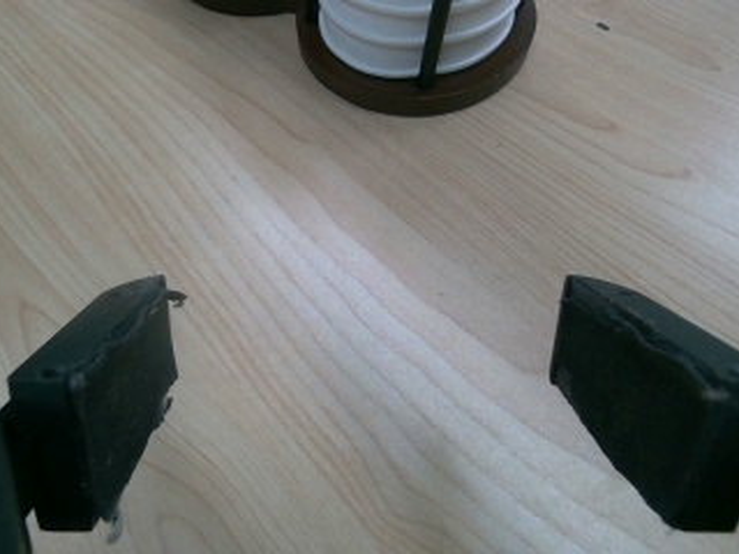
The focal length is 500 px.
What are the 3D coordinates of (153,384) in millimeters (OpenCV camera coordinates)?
(-37, 18, 82)

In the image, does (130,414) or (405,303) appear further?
(405,303)

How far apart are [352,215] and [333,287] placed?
31mm

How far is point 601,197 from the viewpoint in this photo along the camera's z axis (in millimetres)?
202

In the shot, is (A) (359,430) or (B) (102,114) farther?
(B) (102,114)

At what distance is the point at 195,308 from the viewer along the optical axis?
7.01 inches

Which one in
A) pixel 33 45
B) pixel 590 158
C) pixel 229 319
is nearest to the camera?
pixel 229 319

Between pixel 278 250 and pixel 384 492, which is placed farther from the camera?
pixel 278 250

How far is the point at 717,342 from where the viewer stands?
0.245ft

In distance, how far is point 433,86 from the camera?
0.682ft

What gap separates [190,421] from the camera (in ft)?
0.53

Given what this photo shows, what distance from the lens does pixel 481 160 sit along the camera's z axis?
208 millimetres

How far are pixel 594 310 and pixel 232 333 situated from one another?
0.12 m

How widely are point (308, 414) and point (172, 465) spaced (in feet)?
0.15

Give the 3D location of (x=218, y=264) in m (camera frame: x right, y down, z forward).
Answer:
(-0.058, -0.005, 0.186)

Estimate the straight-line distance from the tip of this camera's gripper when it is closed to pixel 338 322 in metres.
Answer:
0.07

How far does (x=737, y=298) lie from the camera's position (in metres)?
0.18

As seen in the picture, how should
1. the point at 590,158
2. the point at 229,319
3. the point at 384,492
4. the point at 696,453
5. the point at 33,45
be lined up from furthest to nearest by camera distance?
the point at 33,45
the point at 590,158
the point at 229,319
the point at 384,492
the point at 696,453

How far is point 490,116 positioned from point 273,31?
11.3 cm

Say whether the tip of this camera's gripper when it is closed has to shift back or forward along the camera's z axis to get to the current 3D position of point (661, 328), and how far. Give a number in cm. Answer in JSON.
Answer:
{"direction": "back", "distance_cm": 3.5}

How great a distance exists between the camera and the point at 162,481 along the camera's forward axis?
153 millimetres

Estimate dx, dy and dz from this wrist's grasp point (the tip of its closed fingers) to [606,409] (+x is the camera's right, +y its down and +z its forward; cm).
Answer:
(4.1, 1.4, -2.5)

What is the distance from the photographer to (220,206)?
197 millimetres

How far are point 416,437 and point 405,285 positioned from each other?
53 millimetres

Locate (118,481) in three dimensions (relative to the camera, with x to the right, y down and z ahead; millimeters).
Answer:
(-37, 30, 70)

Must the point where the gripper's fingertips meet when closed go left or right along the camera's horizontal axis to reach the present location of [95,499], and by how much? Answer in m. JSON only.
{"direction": "left", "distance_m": 0.035}

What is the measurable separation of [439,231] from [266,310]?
7.2cm
